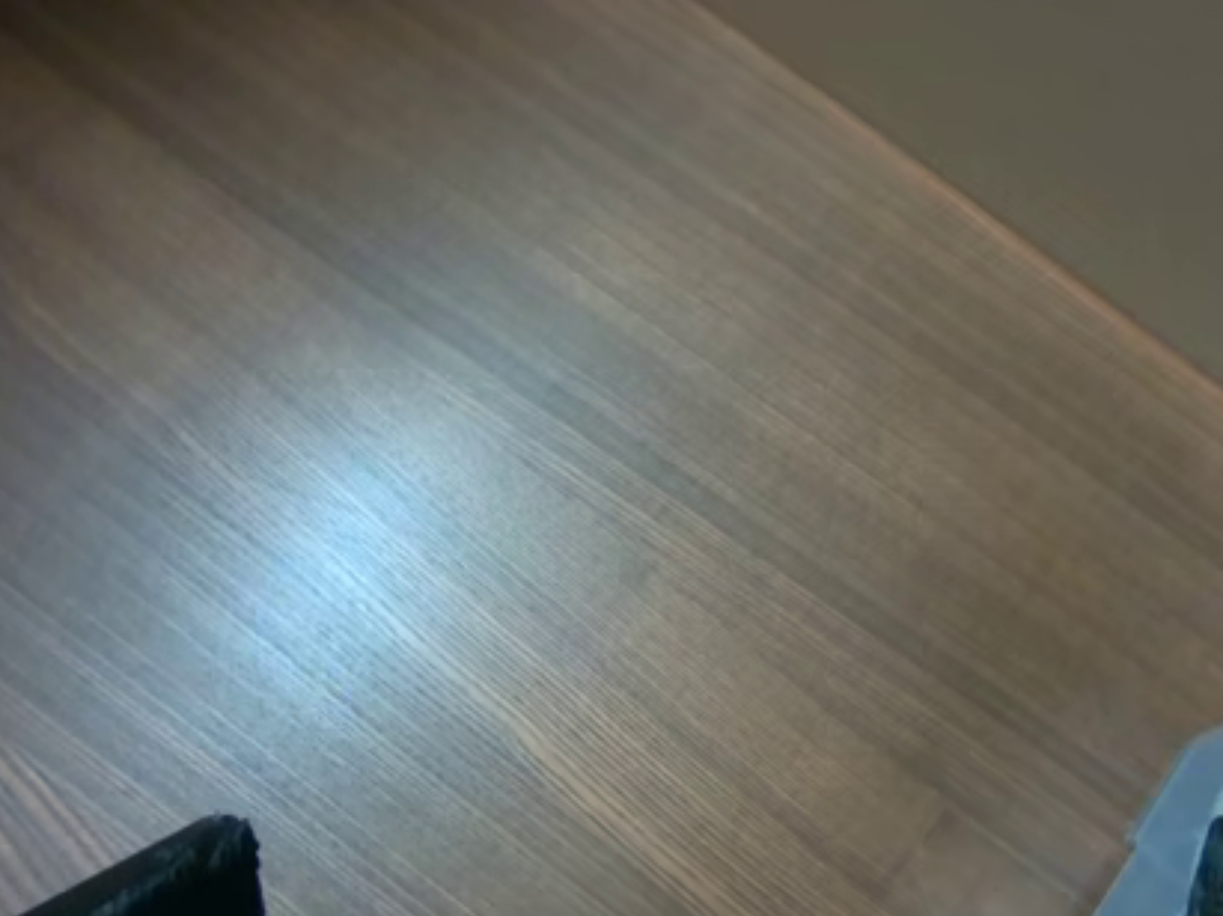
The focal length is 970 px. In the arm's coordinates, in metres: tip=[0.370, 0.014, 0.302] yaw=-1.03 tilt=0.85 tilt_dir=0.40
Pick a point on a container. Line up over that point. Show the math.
Container: pixel (1218, 786)
Spot straight below the gripper: (596, 898)
Error right in the image ≈ 0.258 m
Error up in the image ≈ 0.048 m
Image right, in the arm's axes = (cos(yaw), sin(yaw)) = (cos(-1.03), sin(-1.03)) = (0.515, -0.857)
Image up, in the arm's axes = (-sin(yaw), cos(yaw)) = (0.857, 0.515)
Move = error right × image right + error up × image up = 0.258 × (0.515, -0.857) + 0.048 × (0.857, 0.515) = (0.174, -0.196) m
New position = tip + move = (0.370, 0.014) + (0.174, -0.196) = (0.544, -0.182) m
Length of the move = √(0.174² + (-0.196)²) = 0.262 m
Lined up before the move (within 0.02 m)? 0.262 ≥ 0.02, so no
